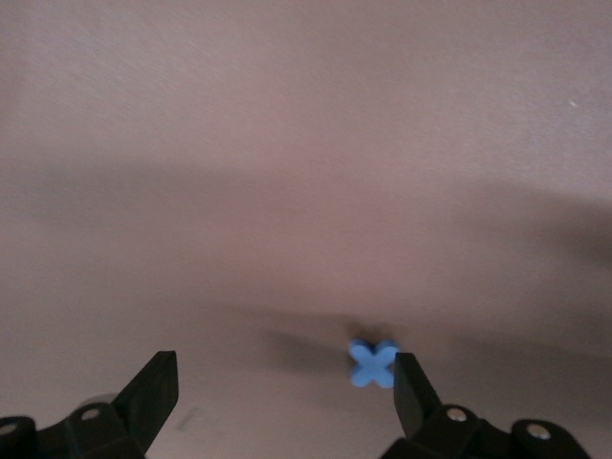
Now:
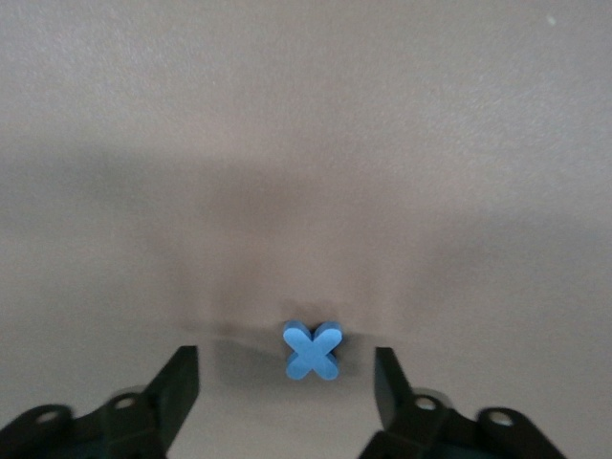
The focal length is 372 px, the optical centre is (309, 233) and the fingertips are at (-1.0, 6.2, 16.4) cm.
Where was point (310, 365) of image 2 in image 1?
[371, 375]
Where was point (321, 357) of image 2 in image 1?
[380, 369]
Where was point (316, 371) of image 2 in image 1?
[376, 380]
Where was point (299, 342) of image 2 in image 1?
[362, 356]
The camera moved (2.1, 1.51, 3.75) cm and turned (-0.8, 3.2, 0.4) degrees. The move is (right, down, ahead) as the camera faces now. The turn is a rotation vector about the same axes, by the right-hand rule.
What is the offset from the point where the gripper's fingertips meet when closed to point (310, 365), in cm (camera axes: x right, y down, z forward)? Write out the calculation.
In image 1: (371, 375)
Lens distortion: small
With the camera's turn undone = (371, 375) rotated by (0.8, -3.2, -0.4) degrees = (351, 368)
Shift in x = 351 - 310 = 41 px
Pixels from centre = 351 - 309 = 42 px
Depth = (focal length * move right - pixels from centre * move ahead) / shift = (372 * 2.1 - 42 * 3.75) / 41 = (781.2 - 157.5) / 41 = 623.7 / 41 = 15.2 cm
Right of the camera = (x - centre x) * depth / focal length = (310 - 309) * 15.2 / 372 = 0.0 cm
Down from the camera = (y - centre y) * depth / focal length = (365 - 233) * 15.2 / 372 = 5.4 cm
Offset = (right, down, depth) - fingertips = (0.0, 5.4, 15.2) - (-1.0, 6.2, 16.4) = (1.0, -0.8, -1.2) cm
Would closing now pinch that exact spot? yes
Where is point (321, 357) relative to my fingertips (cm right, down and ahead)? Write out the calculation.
In image 1: (380, 369)
Lens distortion: small
With the camera's turn undone = (380, 369) rotated by (0.8, -3.2, -0.4) degrees = (359, 362)
Shift in x = 359 - 321 = 38 px
Pixels from centre = 359 - 309 = 50 px
Depth = (focal length * move right - pixels from centre * move ahead) / shift = (372 * 2.1 - 50 * 3.75) / 38 = (781.2 - 187.5) / 38 = 593.7 / 38 = 15.6 cm
Right of the camera = (x - centre x) * depth / focal length = (321 - 309) * 15.6 / 372 = 0.5 cm
Down from the camera = (y - centre y) * depth / focal length = (357 - 233) * 15.6 / 372 = 5.2 cm
Offset = (right, down, depth) - fingertips = (0.5, 5.2, 15.6) - (-1.0, 6.2, 16.4) = (1.5, -1.0, -0.8) cm
Would closing now pinch that exact spot? maybe
